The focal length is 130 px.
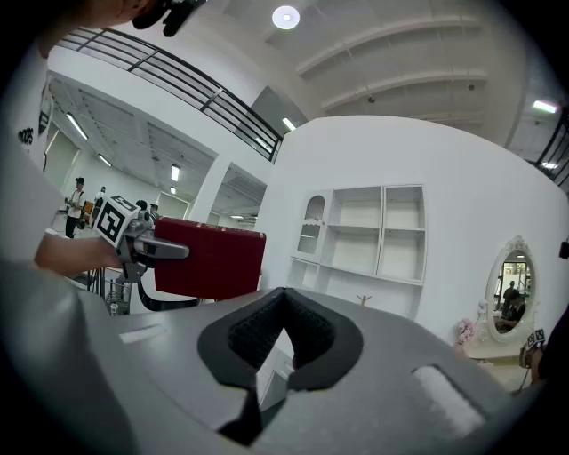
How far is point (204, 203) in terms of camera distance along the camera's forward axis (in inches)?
62.93

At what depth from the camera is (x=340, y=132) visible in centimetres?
150.6

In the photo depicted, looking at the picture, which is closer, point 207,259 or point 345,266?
point 207,259

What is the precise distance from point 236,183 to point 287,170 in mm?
1246

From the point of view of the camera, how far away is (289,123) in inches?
112.76

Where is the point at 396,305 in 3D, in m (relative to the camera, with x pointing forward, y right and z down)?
(0.711, 0.790, 0.572)

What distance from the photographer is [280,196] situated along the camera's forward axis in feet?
6.205

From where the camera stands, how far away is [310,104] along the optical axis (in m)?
2.890

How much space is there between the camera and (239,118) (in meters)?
2.013

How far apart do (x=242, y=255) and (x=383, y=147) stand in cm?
157.8

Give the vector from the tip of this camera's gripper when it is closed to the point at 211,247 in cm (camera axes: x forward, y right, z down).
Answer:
(12.0, -12.9, -1.2)

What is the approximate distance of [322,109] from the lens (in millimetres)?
3077

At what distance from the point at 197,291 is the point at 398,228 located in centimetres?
99.1

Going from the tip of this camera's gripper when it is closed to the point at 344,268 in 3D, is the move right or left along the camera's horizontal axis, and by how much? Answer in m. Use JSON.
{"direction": "right", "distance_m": 0.409}

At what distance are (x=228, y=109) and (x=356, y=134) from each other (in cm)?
219.7

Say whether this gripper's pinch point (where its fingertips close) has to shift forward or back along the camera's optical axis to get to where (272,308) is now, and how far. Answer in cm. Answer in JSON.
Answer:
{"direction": "back", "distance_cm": 1.8}

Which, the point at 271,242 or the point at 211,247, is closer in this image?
the point at 211,247

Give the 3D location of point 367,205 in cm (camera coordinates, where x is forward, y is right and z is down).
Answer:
(106.2, 71.9, -17.0)

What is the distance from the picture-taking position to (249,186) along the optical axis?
2.673 m

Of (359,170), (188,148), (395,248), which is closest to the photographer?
(395,248)

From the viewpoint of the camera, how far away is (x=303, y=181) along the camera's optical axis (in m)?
1.654

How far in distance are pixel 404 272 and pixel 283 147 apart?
2.585 metres

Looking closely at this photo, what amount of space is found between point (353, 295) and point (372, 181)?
0.998m

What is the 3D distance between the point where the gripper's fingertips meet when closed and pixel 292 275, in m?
1.114

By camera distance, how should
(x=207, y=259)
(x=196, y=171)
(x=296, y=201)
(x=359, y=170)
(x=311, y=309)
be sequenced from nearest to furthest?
1. (x=311, y=309)
2. (x=207, y=259)
3. (x=359, y=170)
4. (x=296, y=201)
5. (x=196, y=171)

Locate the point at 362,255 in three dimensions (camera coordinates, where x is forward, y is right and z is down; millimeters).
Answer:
(990, 624, 246)
